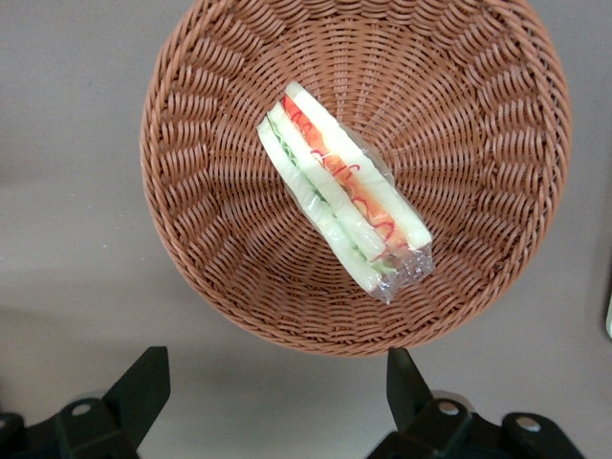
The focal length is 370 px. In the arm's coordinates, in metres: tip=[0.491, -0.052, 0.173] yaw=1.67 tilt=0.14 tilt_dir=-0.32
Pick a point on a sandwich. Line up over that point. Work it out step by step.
Sandwich: at (340, 206)
Going straight down, the gripper lands at: (303, 241)
Gap right in the picture ≈ 0.027 m
Gap up in the picture ≈ 0.051 m
Picture right, in the arm's axes = (cos(yaw), sin(yaw)) = (cos(1.67), sin(1.67)) = (-0.099, 0.995)
Picture up, in the arm's axes = (-sin(yaw), cos(yaw)) = (-0.995, -0.099)
Move = gap right × picture right + gap up × picture up = 0.027 × (-0.099, 0.995) + 0.051 × (-0.995, -0.099) = (-0.053, 0.022) m
New position = tip + move = (0.491, -0.052) + (-0.053, 0.022) = (0.438, -0.030) m
Length of the move = √((-0.053)² + 0.022²) = 0.057 m
Already lined up (within 0.02 m)? 0.057 ≥ 0.02, so no
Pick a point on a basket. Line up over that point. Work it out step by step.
Basket: at (206, 114)
Going straight down, the gripper lands at: (303, 241)
Gap right in the picture ≈ -0.073 m
Gap up in the picture ≈ 0.104 m
Picture right, in the arm's axes = (cos(yaw), sin(yaw)) = (cos(1.67), sin(1.67)) = (-0.099, 0.995)
Picture up, in the arm's axes = (-sin(yaw), cos(yaw)) = (-0.995, -0.099)
Move = gap right × picture right + gap up × picture up = -0.073 × (-0.099, 0.995) + 0.104 × (-0.995, -0.099) = (-0.096, -0.083) m
New position = tip + move = (0.491, -0.052) + (-0.096, -0.083) = (0.395, -0.135) m
Length of the move = √((-0.096)² + (-0.083)²) = 0.127 m
Already lined up (within 0.02 m)? 0.127 ≥ 0.02, so no
